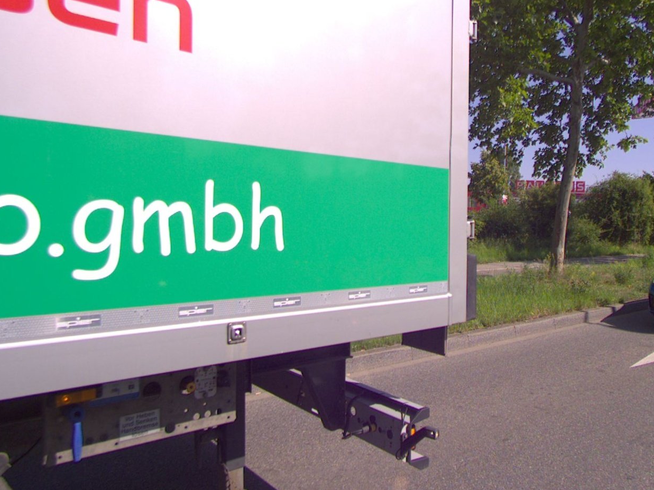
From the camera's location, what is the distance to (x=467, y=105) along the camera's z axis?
2.34m

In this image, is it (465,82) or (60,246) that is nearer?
(60,246)

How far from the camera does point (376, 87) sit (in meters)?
2.02

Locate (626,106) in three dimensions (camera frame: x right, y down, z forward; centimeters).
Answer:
(701, -313, 1185)

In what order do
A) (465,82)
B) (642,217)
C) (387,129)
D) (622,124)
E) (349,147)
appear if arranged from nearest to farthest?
(349,147), (387,129), (465,82), (622,124), (642,217)

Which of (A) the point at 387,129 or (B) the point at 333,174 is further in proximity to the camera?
(A) the point at 387,129

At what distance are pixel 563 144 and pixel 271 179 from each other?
538 inches

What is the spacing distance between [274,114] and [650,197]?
97.5 feet

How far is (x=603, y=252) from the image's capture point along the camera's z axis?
80.2ft

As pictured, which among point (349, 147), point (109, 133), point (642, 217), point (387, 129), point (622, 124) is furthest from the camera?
point (642, 217)

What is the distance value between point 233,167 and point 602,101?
12.9 meters

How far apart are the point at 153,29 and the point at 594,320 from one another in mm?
8437

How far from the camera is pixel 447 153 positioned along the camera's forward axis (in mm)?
2271

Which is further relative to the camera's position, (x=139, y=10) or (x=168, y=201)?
(x=168, y=201)

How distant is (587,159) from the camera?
13.3 m

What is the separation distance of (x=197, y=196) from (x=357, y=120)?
0.61m

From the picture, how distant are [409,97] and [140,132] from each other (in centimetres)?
96

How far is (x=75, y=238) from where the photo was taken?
4.17ft

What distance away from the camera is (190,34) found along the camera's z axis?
145cm

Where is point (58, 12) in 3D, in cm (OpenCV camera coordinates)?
(-70, -58, 139)

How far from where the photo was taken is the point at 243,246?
77.8 inches

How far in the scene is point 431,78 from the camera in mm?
2070

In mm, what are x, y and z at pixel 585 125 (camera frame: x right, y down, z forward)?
(6720, -2986, 13225)
